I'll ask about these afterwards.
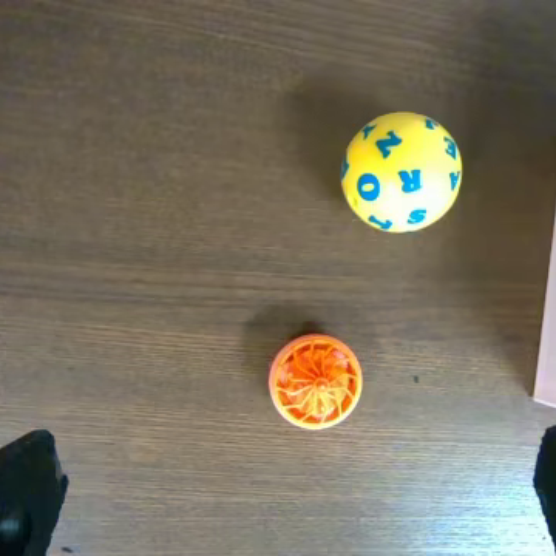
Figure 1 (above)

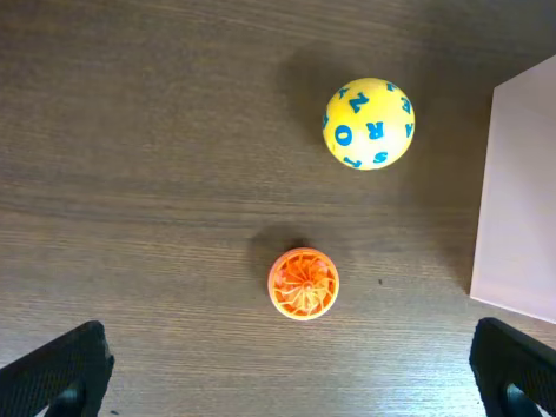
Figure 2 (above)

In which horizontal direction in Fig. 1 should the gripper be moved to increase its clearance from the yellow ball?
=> Left
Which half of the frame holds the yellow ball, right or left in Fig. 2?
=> Right
